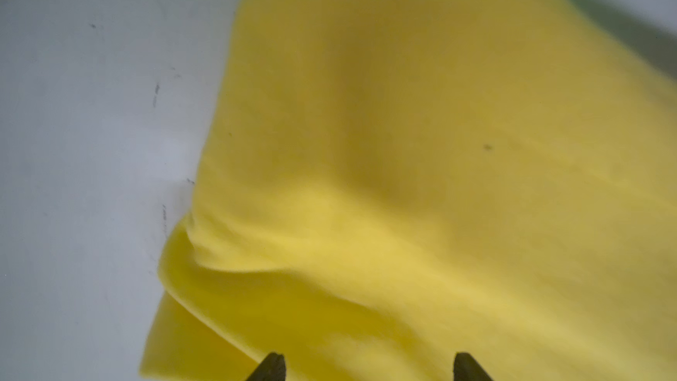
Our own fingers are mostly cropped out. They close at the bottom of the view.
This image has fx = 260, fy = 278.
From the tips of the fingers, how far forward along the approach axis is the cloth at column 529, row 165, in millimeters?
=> Around 51 millimeters to go.
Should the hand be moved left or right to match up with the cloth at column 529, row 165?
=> Right for the cloth at column 529, row 165.
